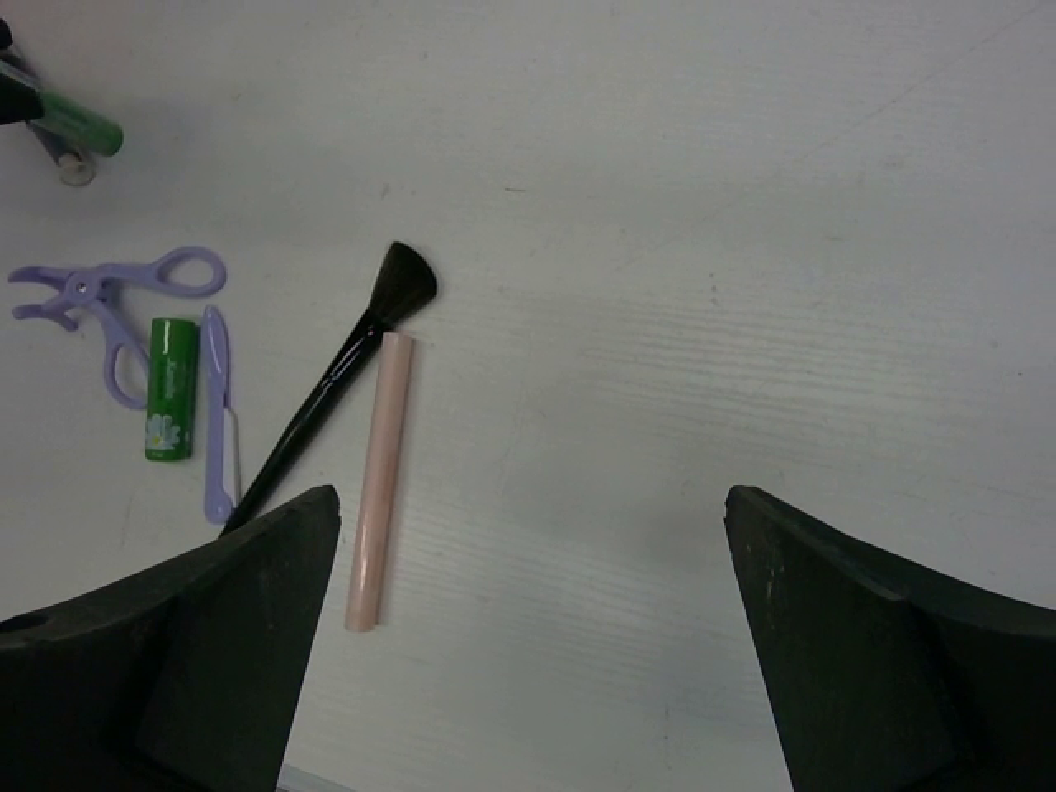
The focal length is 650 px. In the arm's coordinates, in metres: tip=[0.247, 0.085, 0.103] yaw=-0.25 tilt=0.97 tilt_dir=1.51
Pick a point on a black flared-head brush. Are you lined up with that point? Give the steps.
Black flared-head brush: at (339, 377)
Where the gripper would land if lowered vertically: (608, 488)
Gap right in the picture ≈ -0.118 m
Gap up in the picture ≈ 0.049 m
Picture right, in the arm's axes = (cos(yaw), sin(yaw)) = (cos(-0.25), sin(-0.25)) = (0.969, -0.247)
Picture up, in the arm's axes = (-sin(yaw), cos(yaw)) = (0.247, 0.969)
Move = gap right * picture right + gap up * picture up = -0.118 * (0.969, -0.247) + 0.049 * (0.247, 0.969) = (-0.102, 0.077) m
New position = tip + move = (0.247, 0.085) + (-0.102, 0.077) = (0.145, 0.162) m
Length of the move = sqrt((-0.102)^2 + 0.077^2) = 0.128 m
Lined up (within 0.02 m)? 0.128 >= 0.02, so no
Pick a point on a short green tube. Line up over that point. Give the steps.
Short green tube: at (170, 388)
Where the gripper would land if lowered vertically: (608, 488)
Gap right in the picture ≈ -0.203 m
Gap up in the picture ≈ 0.046 m
Picture right, in the arm's axes = (cos(yaw), sin(yaw)) = (cos(-0.25), sin(-0.25)) = (0.969, -0.247)
Picture up, in the arm's axes = (-sin(yaw), cos(yaw)) = (0.247, 0.969)
Move = gap right * picture right + gap up * picture up = -0.203 * (0.969, -0.247) + 0.046 * (0.247, 0.969) = (-0.185, 0.095) m
New position = tip + move = (0.247, 0.085) + (-0.185, 0.095) = (0.062, 0.180) m
Length of the move = sqrt((-0.185)^2 + 0.095^2) = 0.208 m
Lined up to begin with (within 0.02 m)? 0.208 >= 0.02, so no
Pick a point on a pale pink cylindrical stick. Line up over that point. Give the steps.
Pale pink cylindrical stick: at (377, 495)
Where the gripper would land if lowered vertically: (608, 488)
Gap right in the picture ≈ -0.098 m
Gap up in the picture ≈ -0.003 m
Picture right, in the arm's axes = (cos(yaw), sin(yaw)) = (cos(-0.25), sin(-0.25)) = (0.969, -0.247)
Picture up, in the arm's axes = (-sin(yaw), cos(yaw)) = (0.247, 0.969)
Move = gap right * picture right + gap up * picture up = -0.098 * (0.969, -0.247) + (-0.003) * (0.247, 0.969) = (-0.096, 0.021) m
New position = tip + move = (0.247, 0.085) + (-0.096, 0.021) = (0.151, 0.106) m
Length of the move = sqrt((-0.096)^2 + 0.021^2) = 0.098 m
Lined up to begin with (within 0.02 m)? 0.098 >= 0.02, so no
